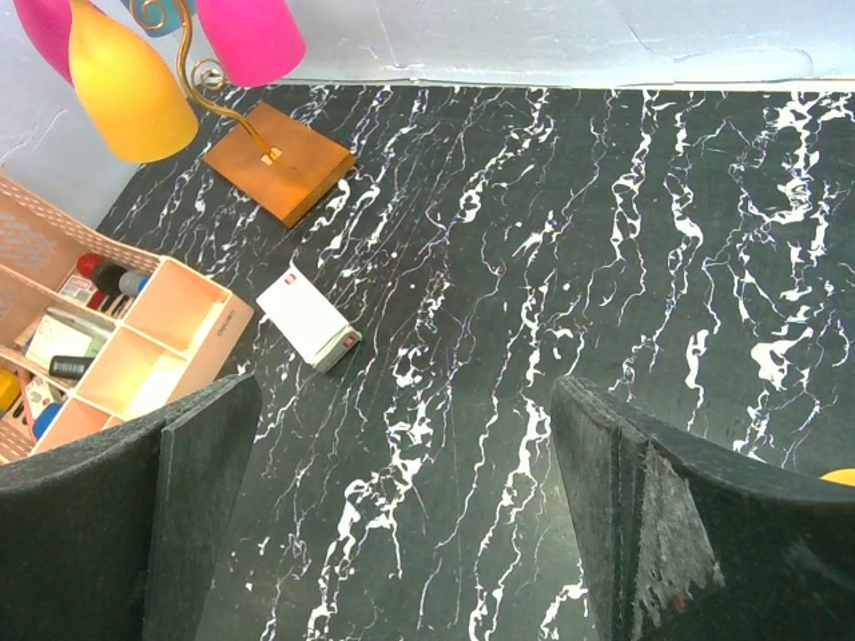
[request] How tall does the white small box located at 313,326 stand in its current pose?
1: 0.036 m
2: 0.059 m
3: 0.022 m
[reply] 1
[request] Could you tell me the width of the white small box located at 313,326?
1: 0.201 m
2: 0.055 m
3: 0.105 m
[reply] 2
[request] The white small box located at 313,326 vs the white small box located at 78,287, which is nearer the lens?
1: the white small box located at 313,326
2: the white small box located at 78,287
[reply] 1
